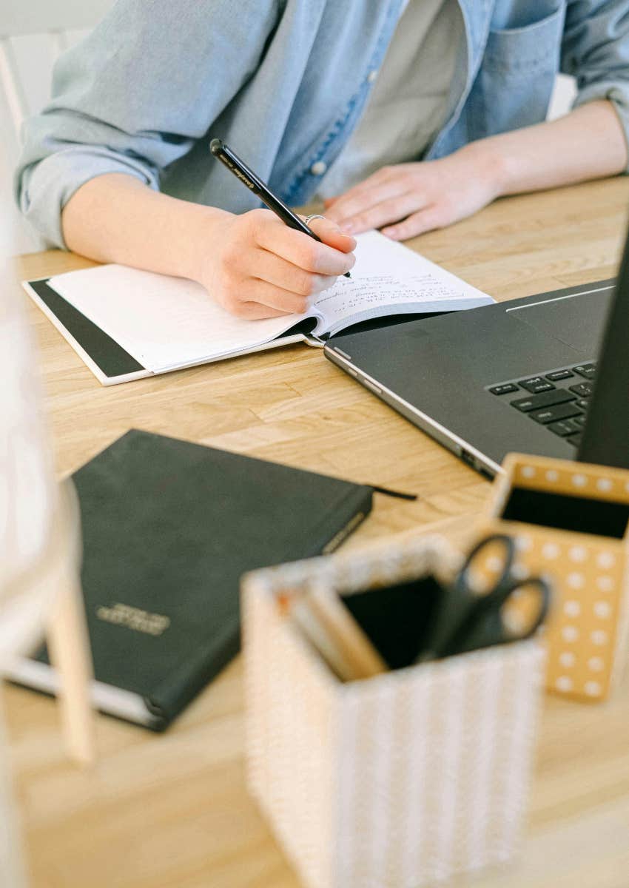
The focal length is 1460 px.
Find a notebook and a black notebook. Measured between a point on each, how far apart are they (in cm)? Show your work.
Notebook: at (205, 330), depth ≈ 93.2 cm
Black notebook: at (185, 563), depth ≈ 70.4 cm
Gap across the image ≈ 13.0 cm
Depth gap = 93.2 - 70.4 = 22.8 cm
Distance = sqrt(gap across the image^2 + depth gap^2) = sqrt(13.0^2 + 22.8^2) = 26.2 cm
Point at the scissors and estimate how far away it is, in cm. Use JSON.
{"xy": [483, 604], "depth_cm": 57.9}
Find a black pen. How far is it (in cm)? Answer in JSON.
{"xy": [260, 188], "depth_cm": 93.4}
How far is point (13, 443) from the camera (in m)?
0.537
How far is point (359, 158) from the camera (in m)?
1.292
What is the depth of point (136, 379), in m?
0.893
